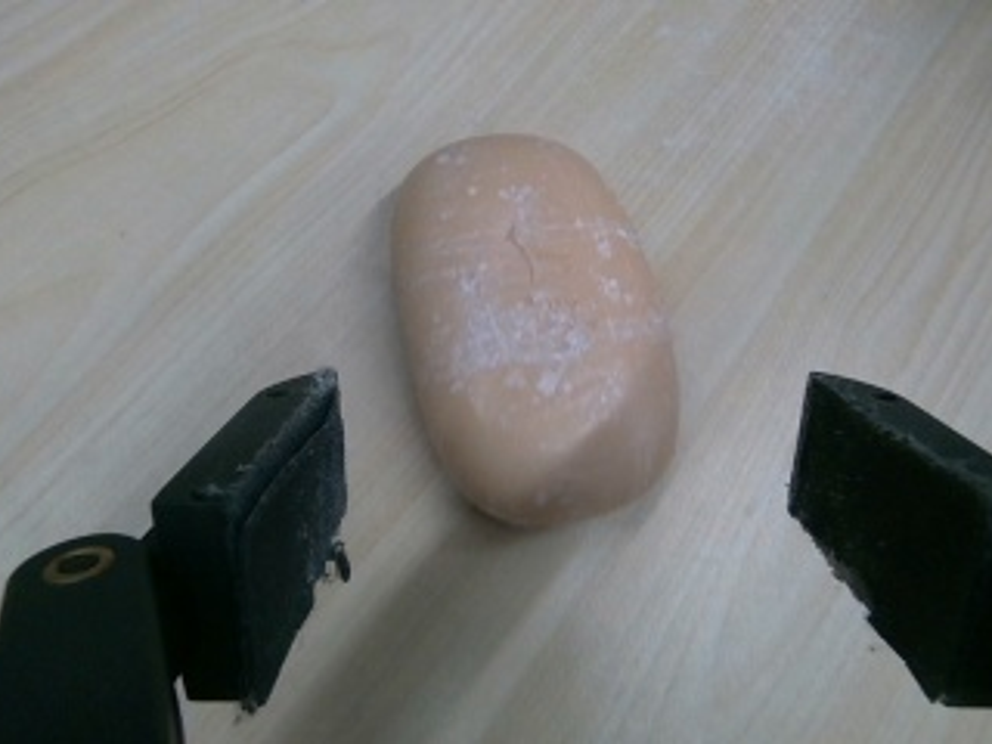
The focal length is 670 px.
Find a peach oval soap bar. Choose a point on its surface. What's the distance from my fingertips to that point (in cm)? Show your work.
Where the fingertips would meet: at (572, 410), depth ≈ 11.2 cm
Peach oval soap bar: at (537, 336), depth ≈ 13.3 cm
Forward = object depth - fingertip depth = 13.3 - 11.2 = 2.1 cm
Right of the fingertips ≈ -0.5 cm
Down from the fingertips ≈ -1.3 cm
Distance = sqrt(forward^2 + right^2 + down^2) = sqrt(2.1^2 + (-0.5)^2 + (-1.3)^2) = 2.5 cm
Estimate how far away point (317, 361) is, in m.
0.155
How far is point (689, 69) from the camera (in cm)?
20.2
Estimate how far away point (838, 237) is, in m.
0.191
